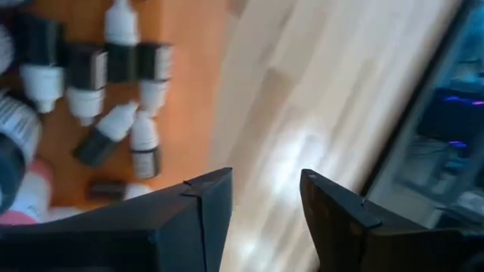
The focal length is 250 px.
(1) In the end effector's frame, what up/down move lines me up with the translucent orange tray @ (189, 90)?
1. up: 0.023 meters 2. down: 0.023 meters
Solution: 1
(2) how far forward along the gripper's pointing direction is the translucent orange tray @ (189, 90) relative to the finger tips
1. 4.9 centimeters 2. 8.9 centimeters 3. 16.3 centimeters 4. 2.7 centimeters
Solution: 2
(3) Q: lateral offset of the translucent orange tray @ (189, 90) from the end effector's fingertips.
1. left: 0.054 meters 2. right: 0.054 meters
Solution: 1
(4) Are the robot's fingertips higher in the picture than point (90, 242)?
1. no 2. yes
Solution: 2
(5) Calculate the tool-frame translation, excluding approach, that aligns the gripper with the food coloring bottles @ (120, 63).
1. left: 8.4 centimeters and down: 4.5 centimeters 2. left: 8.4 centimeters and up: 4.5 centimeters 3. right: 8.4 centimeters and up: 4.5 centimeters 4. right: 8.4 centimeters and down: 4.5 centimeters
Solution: 2
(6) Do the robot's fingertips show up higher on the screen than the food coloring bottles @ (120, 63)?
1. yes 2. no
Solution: 2
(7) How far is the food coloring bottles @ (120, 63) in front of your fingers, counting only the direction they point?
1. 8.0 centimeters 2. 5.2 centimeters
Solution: 2
